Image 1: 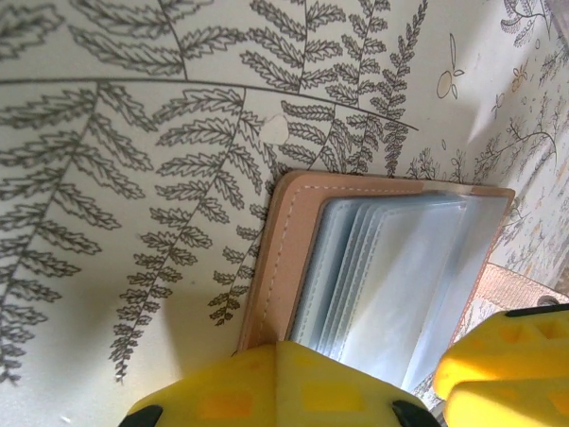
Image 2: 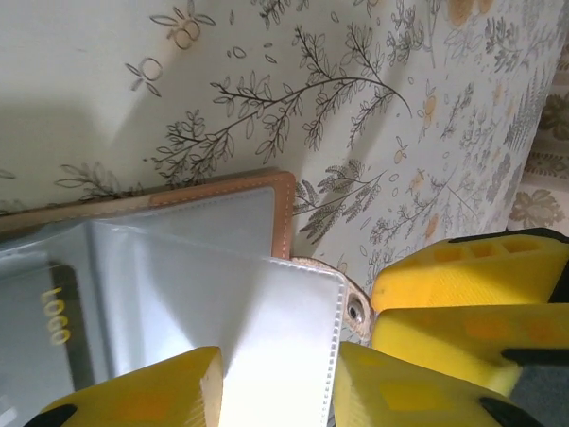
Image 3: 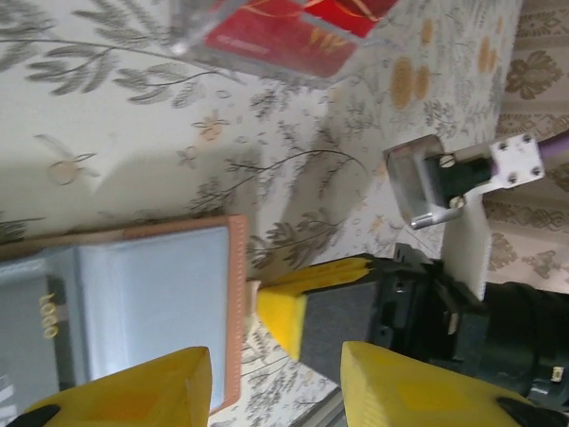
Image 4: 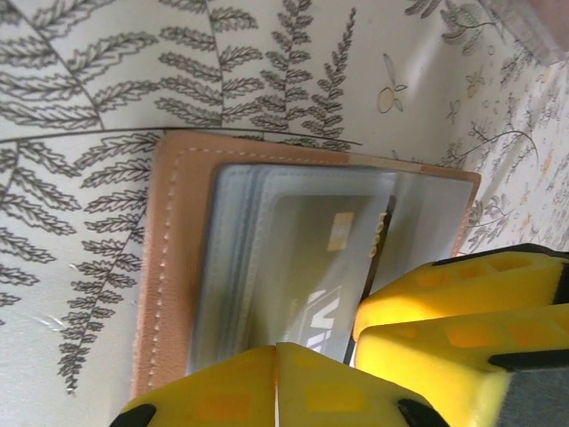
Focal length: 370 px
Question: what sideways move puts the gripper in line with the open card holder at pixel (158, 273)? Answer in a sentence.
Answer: My estimate is 2.5 cm left.

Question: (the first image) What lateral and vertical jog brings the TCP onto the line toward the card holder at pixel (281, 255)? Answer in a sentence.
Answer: Slide 0.1 cm right and 3.0 cm up.

